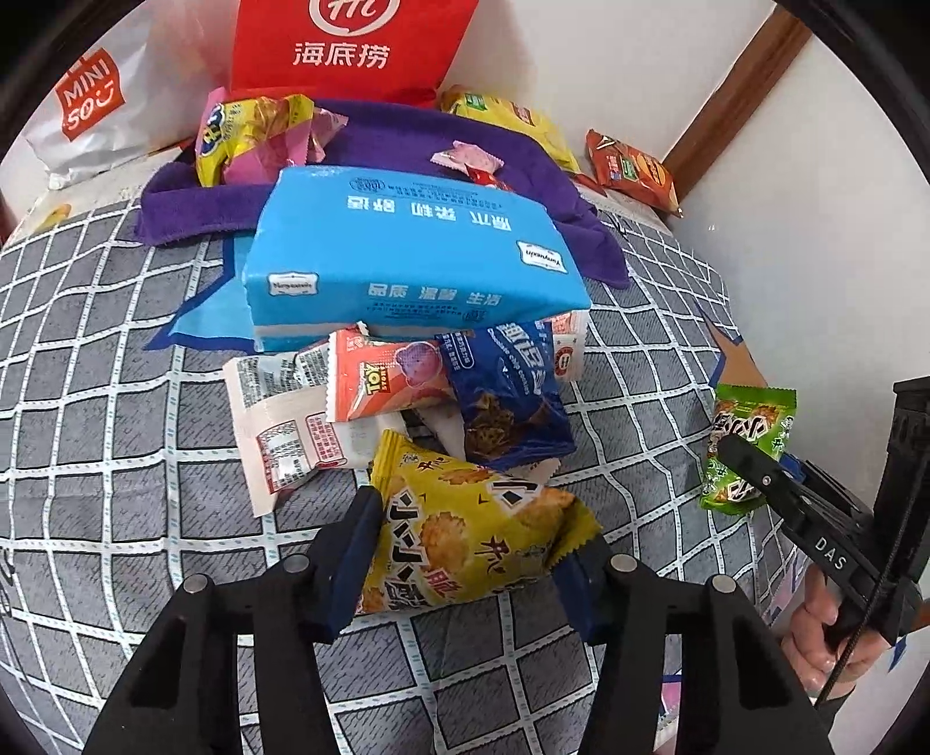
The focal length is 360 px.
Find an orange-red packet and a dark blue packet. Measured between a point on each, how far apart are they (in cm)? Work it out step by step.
Orange-red packet: pixel (383, 377), depth ≈ 13.6 cm
Dark blue packet: pixel (506, 395), depth ≈ 13.5 cm
Gap in the image plane ≈ 4.8 cm
Depth gap = 13.6 - 13.5 = 0.1 cm
Straight-line distance = √(gap in the image plane² + depth gap²) = √(4.8² + 0.1²) = 4.8 cm
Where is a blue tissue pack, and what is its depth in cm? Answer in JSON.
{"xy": [407, 255], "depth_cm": 13.1}
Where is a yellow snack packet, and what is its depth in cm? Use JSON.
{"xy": [465, 523], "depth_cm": 9.8}
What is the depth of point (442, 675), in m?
0.114
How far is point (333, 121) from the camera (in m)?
0.221
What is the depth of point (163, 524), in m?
0.101
